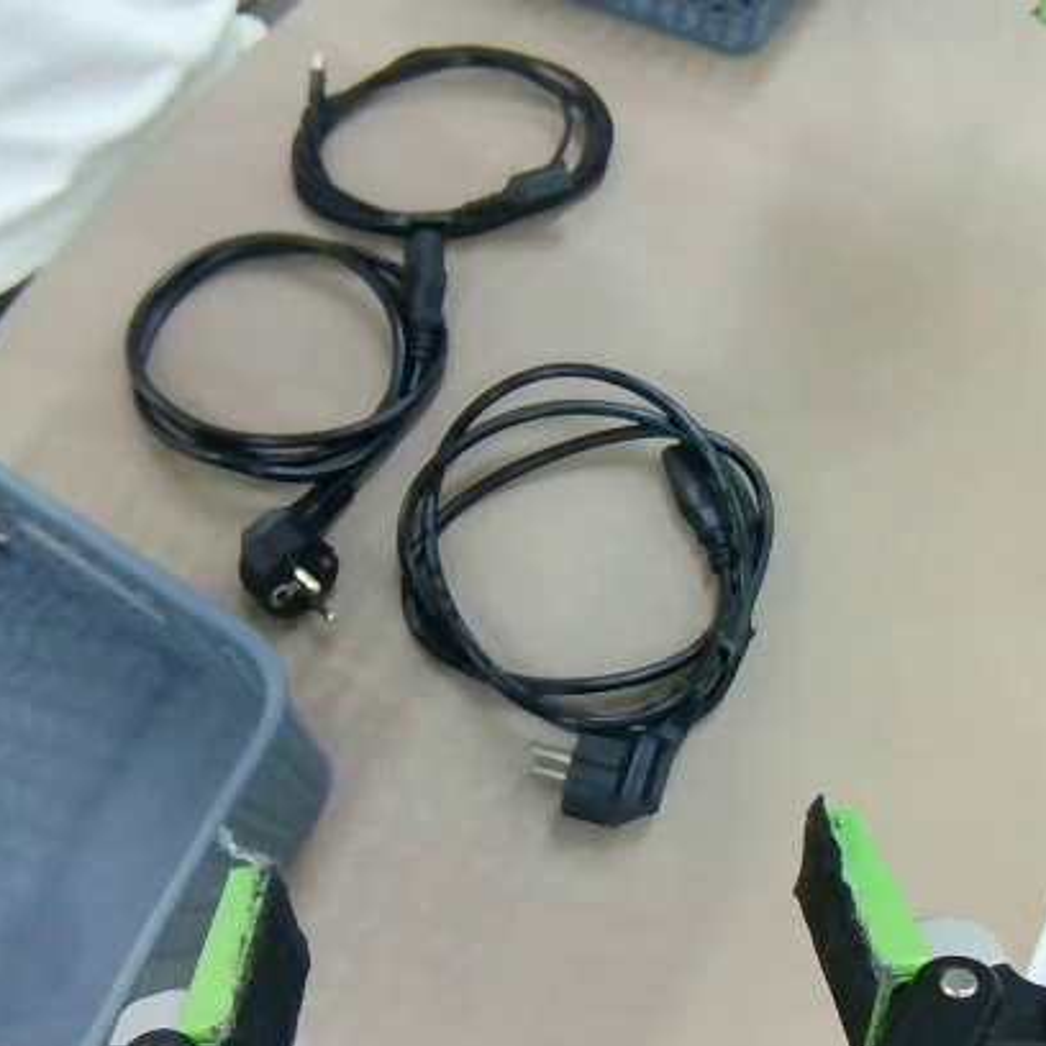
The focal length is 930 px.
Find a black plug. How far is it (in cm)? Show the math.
Position in the image: (611, 775)
Opposite edges: (608, 733), (619, 823)
Span in the image = sqrt((619 - 608)**2 + (823 - 733)**2) = 91 px
True span ~ 3.3 cm
Depth = focal length * true span / span in the image = 930 * 3.3 / 91 = 33.7 cm
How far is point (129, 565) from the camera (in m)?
0.254
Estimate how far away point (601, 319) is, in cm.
43.5
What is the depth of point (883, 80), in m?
0.509
